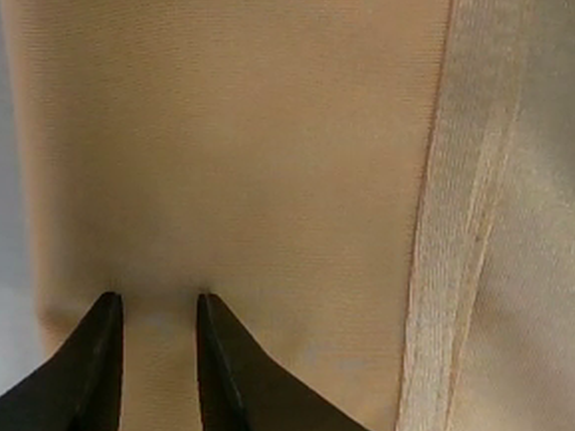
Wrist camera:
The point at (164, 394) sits 151 mm from the camera.
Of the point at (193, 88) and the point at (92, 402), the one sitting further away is the point at (193, 88).
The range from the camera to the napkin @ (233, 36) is 120 mm.
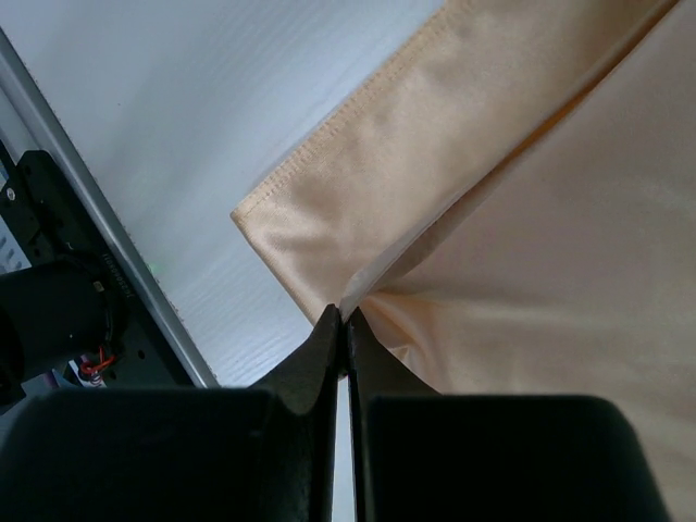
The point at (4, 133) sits 285 mm from the camera.
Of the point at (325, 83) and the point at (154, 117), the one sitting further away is the point at (154, 117).
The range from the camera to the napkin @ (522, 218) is 159 mm.
